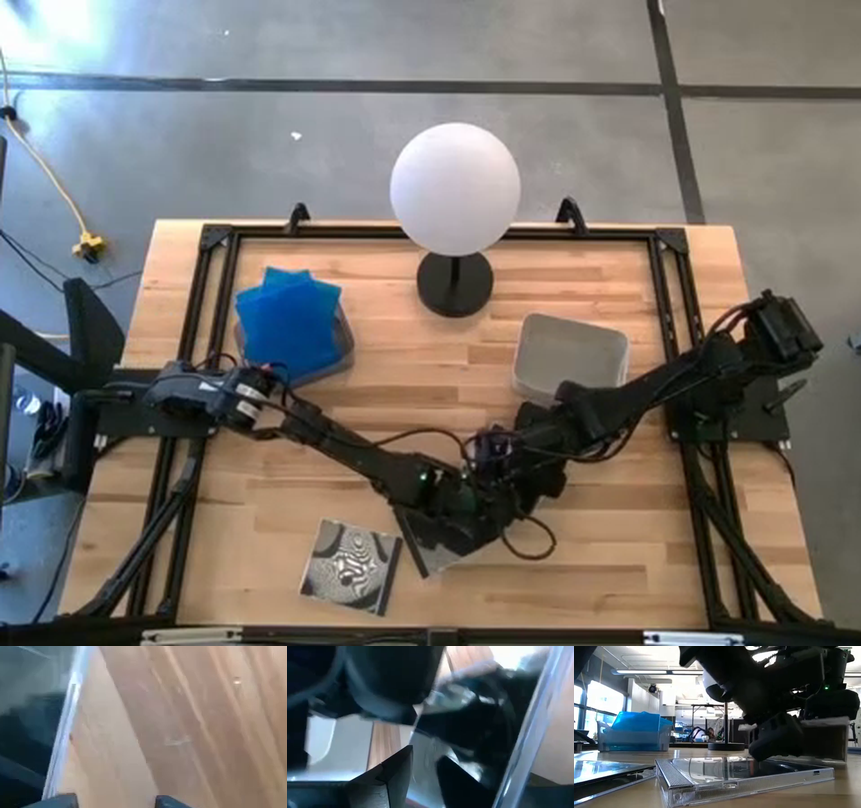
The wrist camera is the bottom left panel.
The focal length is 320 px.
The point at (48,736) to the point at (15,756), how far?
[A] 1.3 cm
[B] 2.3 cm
A
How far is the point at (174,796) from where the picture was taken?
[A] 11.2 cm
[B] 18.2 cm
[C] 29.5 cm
A
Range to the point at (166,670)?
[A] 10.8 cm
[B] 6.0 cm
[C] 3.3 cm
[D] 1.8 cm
A
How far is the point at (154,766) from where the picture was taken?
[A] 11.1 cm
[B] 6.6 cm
A
